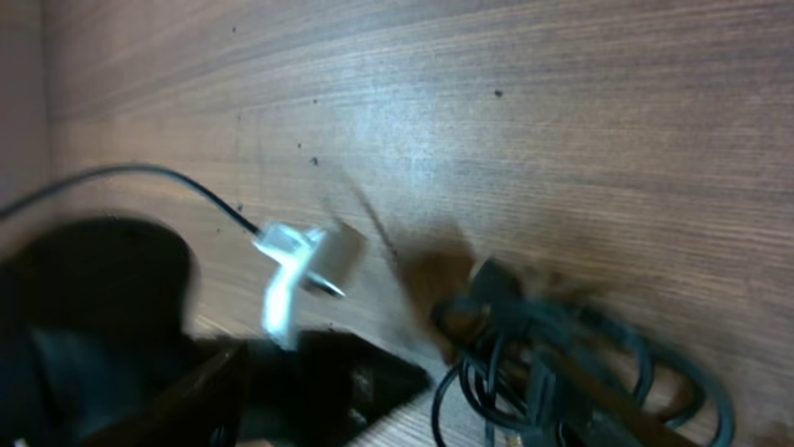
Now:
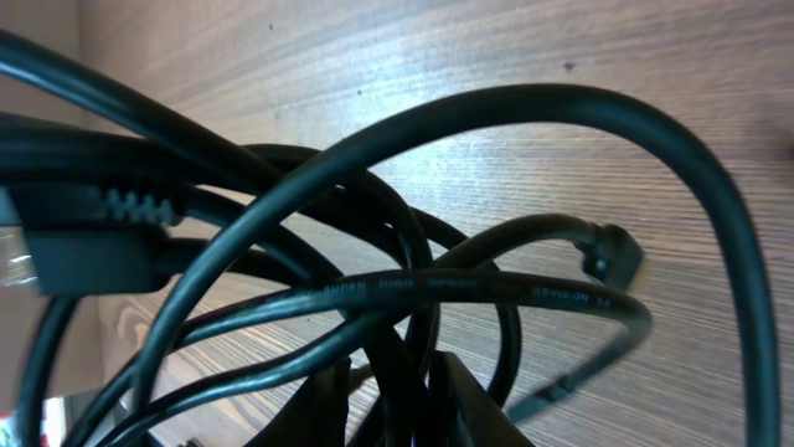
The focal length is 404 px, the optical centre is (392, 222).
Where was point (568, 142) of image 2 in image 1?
[496, 162]
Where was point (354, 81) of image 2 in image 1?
[310, 90]
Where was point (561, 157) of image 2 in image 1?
[490, 175]
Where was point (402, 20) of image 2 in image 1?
[355, 35]
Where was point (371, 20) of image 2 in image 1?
[327, 32]
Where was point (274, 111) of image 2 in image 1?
[236, 112]
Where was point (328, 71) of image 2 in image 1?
[286, 78]
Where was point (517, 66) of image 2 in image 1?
[455, 89]
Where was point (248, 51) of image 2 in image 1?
[212, 51]
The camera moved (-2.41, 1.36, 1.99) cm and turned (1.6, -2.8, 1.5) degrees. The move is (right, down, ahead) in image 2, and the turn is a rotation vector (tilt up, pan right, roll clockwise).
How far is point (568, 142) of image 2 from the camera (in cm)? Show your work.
Match in image 1: (496, 162)
Lens distortion: small
Corrected for the turn = (496, 162) rotated by (-1.6, 2.8, -1.5) degrees = (515, 170)
Disparity in x = 515 - 568 = -53 px
Pixels from centre = 515 - 392 = 123 px
Depth = (focal length * move right - pixels from centre * move ahead) / disparity = (404 * (-2.41) - 123 * 1.99) / (-53) = (-973.64 - 244.77) / (-53) = -1218.41 / (-53) = 23.0 cm
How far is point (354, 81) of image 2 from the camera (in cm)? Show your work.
Match in image 1: (310, 90)
Lens distortion: small
Corrected for the turn = (310, 90) rotated by (-1.6, 2.8, -1.5) degrees = (328, 105)
Disparity in x = 328 - 354 = -26 px
Pixels from centre = 328 - 392 = -64 px
Depth = (focal length * move right - pixels from centre * move ahead) / disparity = (404 * (-2.41) - (-64) * 1.99) / (-26) = (-973.64 - (-127.36)) / (-26) = -846.28 / (-26) = 32.5 cm
